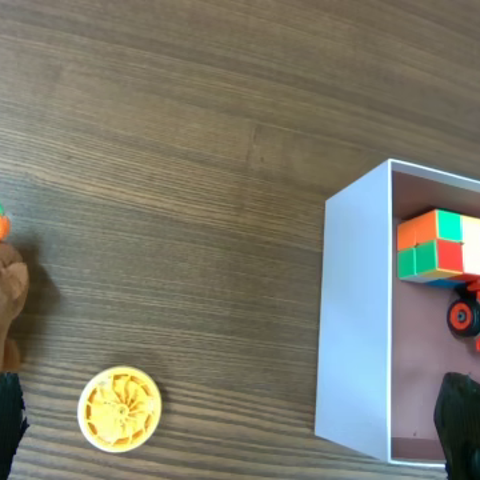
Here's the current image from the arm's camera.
- Suppose the multicoloured two-by-two puzzle cube located at [442, 248] and the yellow disc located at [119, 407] swapped spots. In the image, which side of the yellow disc would the multicoloured two-by-two puzzle cube located at [442, 248] then be on: left or right?
- left
- If a person has spotted the yellow disc, is looking leftward in the picture the right advice for finding the multicoloured two-by-two puzzle cube located at [442, 248]?
- no
